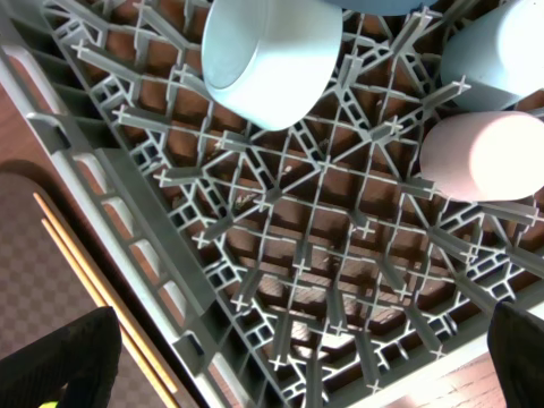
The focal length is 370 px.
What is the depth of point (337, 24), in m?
0.236
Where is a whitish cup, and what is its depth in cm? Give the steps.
Position in the image: (487, 158)
Endpoints: (488, 112), (488, 201)
Span in the image = 201 - 112 = 89 px
Physical span: about 6.0 cm
Distance from the camera = focal length * physical span / span in the image = 370 * 6.0 / 89 = 24.9 cm
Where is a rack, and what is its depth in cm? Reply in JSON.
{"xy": [317, 272], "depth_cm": 35.6}
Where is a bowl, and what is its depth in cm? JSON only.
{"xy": [272, 62], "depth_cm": 22.9}
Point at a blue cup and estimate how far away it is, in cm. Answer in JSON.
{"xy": [516, 45], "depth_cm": 23.3}
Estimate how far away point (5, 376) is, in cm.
6.1
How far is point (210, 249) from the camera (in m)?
0.353
